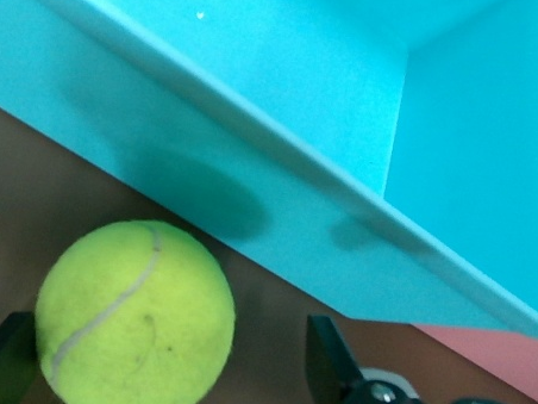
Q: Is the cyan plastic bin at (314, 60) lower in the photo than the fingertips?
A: No.
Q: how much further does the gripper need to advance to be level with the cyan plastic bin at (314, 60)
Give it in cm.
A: Approximately 15.2 cm.
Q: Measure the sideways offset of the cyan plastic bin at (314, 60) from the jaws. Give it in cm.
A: It's 8.4 cm right.
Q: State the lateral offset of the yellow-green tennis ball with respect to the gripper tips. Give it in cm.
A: I'd say 1.0 cm left.
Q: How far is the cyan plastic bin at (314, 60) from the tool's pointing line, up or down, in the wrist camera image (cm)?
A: Around 10.7 cm up, I think.
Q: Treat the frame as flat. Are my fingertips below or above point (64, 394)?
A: In the frame, the fingertips are above point (64, 394).
